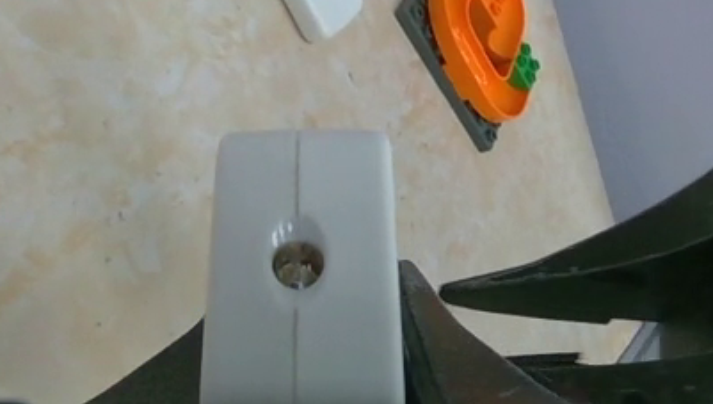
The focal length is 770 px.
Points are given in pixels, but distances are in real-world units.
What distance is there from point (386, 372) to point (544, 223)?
0.59 metres

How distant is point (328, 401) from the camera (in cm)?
7.8

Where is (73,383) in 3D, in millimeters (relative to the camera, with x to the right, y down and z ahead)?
(-106, 68, 285)

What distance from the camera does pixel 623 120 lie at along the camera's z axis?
0.81 meters

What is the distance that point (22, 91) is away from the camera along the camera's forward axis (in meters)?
0.29

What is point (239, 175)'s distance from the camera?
0.276 feet

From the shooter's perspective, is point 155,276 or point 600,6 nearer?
point 155,276

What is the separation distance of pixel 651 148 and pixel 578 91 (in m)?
0.10

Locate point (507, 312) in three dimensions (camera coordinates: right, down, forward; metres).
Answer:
(0.054, 0.040, 0.281)

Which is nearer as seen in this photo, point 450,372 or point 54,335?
point 450,372

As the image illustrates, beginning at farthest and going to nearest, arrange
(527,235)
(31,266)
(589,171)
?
(589,171)
(527,235)
(31,266)

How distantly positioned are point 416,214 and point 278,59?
0.472 ft

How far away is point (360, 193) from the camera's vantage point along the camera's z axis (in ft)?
0.28

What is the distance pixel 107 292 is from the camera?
30.4 centimetres

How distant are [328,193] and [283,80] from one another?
33.6 cm

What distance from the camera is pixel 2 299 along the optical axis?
26.9cm

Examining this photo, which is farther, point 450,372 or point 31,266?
point 31,266

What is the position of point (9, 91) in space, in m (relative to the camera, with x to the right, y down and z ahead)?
(-0.131, -0.042, 0.284)

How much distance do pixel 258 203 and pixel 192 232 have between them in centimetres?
26.9

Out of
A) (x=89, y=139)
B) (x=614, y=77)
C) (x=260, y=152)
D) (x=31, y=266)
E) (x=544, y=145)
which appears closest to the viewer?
(x=260, y=152)

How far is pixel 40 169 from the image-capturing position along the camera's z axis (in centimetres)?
28.9

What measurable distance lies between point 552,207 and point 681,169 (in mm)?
208

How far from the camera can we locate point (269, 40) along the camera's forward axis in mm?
409
